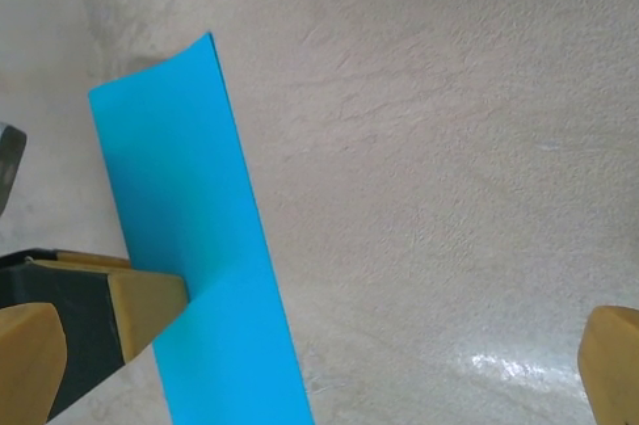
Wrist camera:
> Distance between end-effector fingertips and the blue sheet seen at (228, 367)? (in mm)
roughly 165 millimeters
